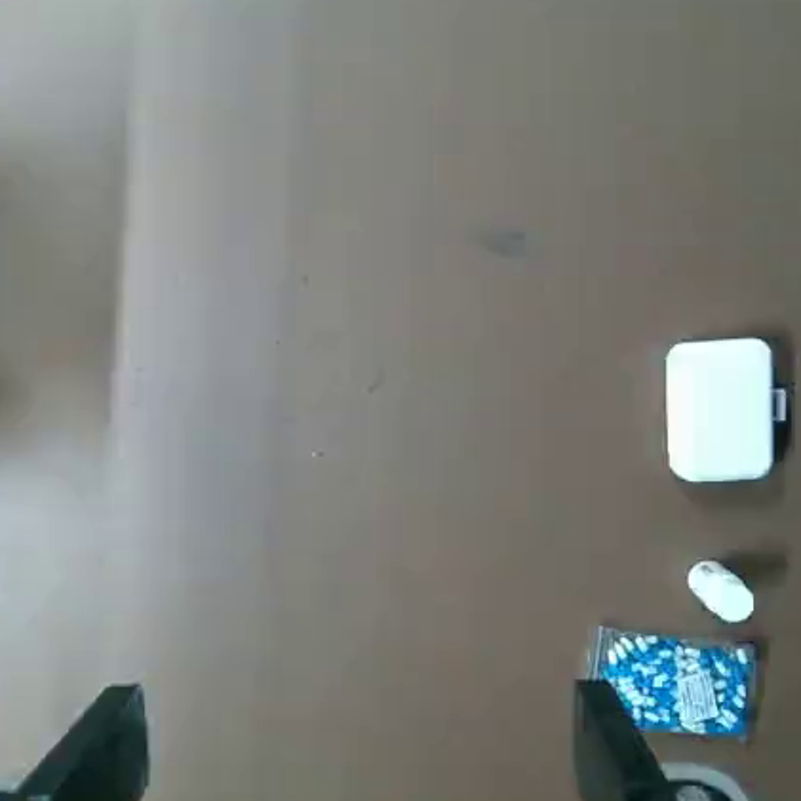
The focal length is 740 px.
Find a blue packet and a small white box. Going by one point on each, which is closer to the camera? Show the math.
Blue packet: at (676, 683), depth ≈ 61.2 cm
Small white box: at (718, 379), depth ≈ 55.2 cm
Compare the depths: 55.2 < 61.2
Answer: small white box
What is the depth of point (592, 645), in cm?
61.7
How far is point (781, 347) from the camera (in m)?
0.583
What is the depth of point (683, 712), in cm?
61.3
